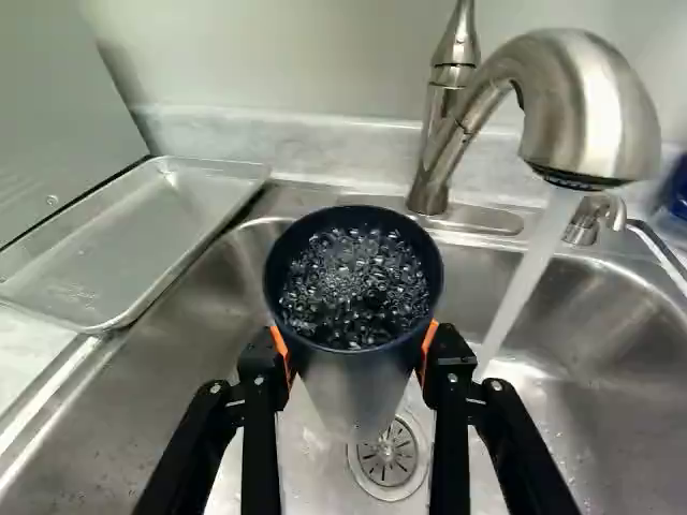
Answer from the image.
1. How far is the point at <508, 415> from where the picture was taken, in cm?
10.5 cm
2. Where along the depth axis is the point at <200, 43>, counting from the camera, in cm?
37.3 cm
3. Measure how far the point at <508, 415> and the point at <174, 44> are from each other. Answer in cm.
59.3 cm
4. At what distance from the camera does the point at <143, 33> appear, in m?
0.377 m
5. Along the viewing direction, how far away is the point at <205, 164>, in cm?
45.7 cm
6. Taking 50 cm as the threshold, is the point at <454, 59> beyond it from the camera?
no
